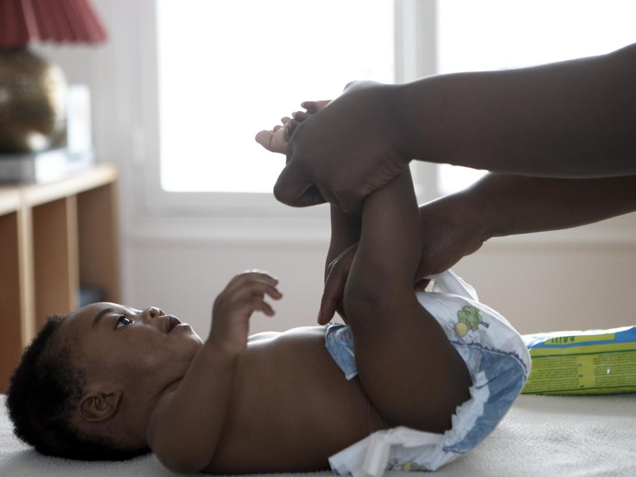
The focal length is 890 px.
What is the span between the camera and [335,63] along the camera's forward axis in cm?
262

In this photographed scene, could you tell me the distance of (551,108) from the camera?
679 mm

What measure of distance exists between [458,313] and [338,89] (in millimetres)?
1635

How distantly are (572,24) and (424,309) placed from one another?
1.70 metres

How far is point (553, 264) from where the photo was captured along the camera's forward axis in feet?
8.22

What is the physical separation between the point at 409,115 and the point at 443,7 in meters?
1.89

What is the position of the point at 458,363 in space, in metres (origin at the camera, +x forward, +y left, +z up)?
(1.06, -0.17, -0.15)

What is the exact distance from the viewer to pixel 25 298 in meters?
2.06

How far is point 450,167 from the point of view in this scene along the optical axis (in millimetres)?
2554

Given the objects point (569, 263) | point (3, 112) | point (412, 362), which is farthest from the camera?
point (569, 263)

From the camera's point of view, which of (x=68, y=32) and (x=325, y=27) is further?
(x=325, y=27)

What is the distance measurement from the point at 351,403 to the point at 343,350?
2.8 inches

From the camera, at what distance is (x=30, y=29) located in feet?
6.84

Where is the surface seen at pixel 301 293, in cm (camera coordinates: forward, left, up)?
(259, 5, -16)

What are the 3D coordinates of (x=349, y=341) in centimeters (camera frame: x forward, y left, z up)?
(112, -4, -13)

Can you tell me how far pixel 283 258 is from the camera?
2.60 m

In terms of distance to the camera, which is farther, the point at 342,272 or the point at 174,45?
the point at 174,45

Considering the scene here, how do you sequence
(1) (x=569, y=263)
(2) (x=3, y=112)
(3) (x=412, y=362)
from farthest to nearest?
(1) (x=569, y=263) → (2) (x=3, y=112) → (3) (x=412, y=362)

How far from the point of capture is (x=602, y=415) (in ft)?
3.89

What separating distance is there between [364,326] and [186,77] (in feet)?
5.94

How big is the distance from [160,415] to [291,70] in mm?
1747

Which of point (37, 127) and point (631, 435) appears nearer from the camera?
point (631, 435)

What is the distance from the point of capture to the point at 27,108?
2137 millimetres
